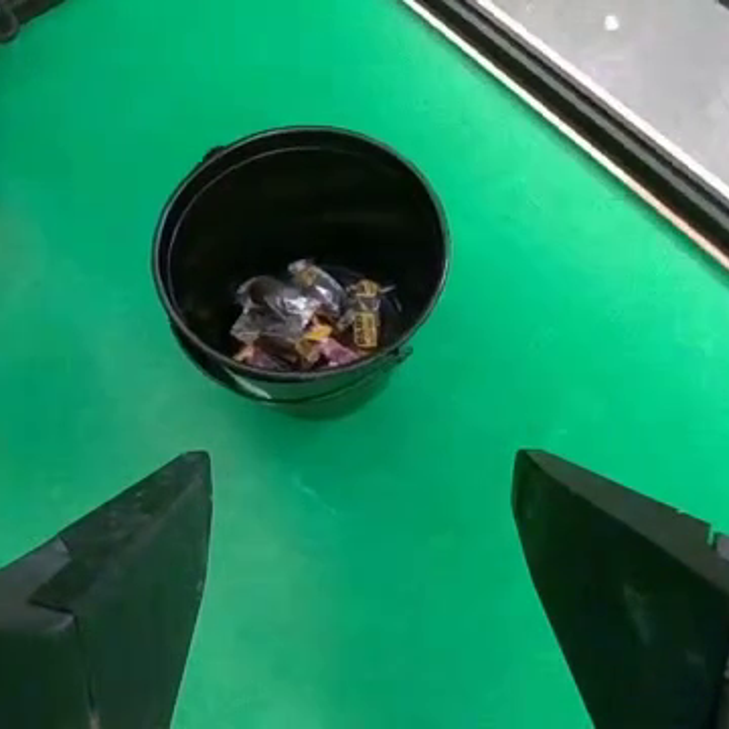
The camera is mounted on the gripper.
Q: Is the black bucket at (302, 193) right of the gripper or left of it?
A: For the black bucket at (302, 193), it's left.
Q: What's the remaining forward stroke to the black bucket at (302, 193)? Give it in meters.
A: 0.301m more.
